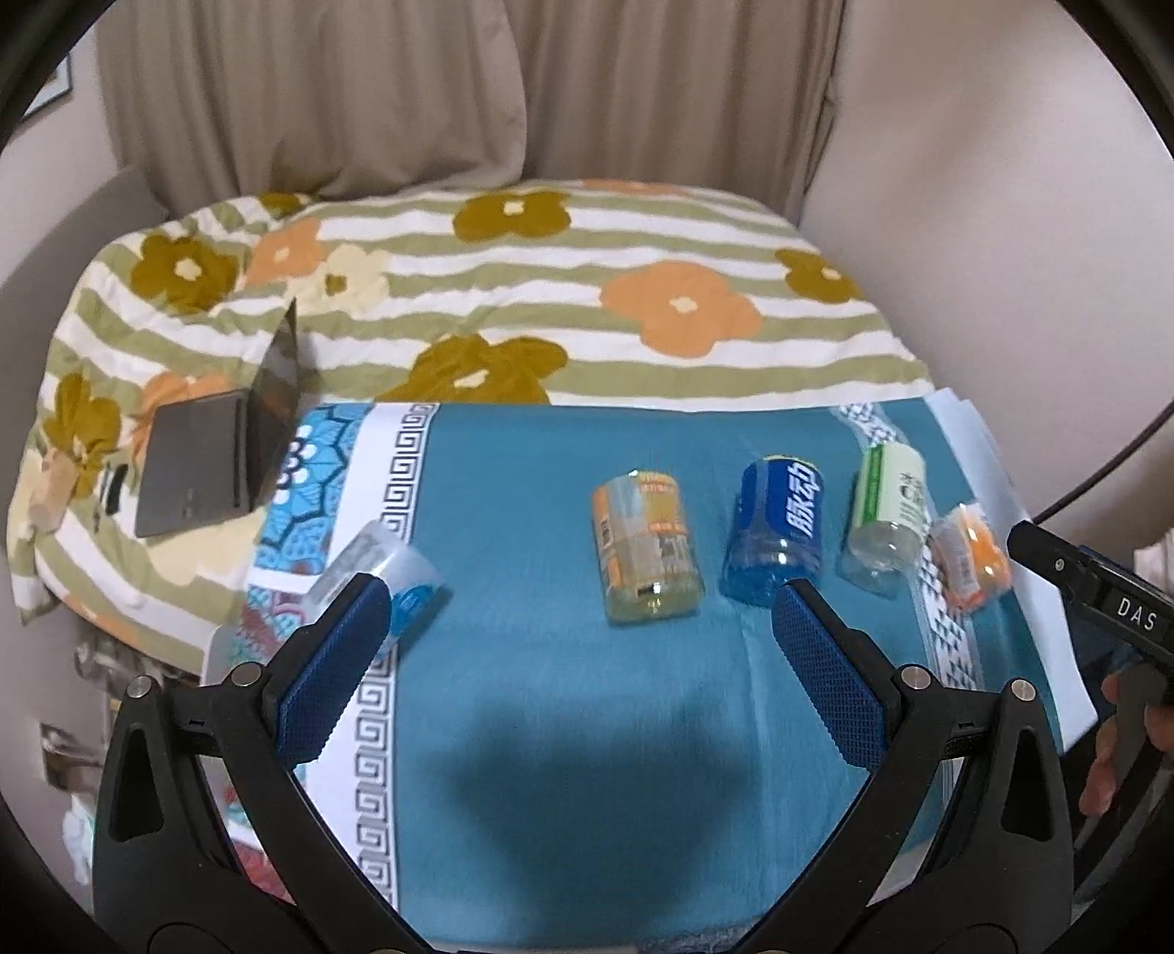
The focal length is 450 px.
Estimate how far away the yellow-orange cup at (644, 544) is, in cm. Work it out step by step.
Real size ≈ 5.6 cm
Edge pixels: (597, 552), (690, 538)
Size in the image = √((690 - 597)² + (552 - 538)²) = 94 px
Depth = focal length × real size / size in the image = 450 × 5.6 / 94 = 26.8 cm
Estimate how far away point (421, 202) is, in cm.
92.6
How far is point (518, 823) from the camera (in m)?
0.19
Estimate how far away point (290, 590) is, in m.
0.27
